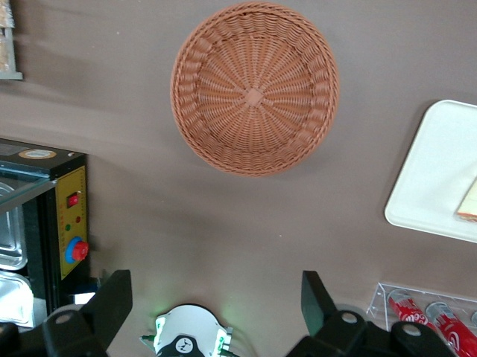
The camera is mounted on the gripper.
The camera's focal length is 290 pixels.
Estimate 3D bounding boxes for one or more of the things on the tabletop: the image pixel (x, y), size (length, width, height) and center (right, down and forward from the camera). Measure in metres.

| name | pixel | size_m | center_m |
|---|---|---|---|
| round wicker basket | [255, 88] | [0.284, 0.283, 0.048] | [0.029, -0.154, 0.530] |

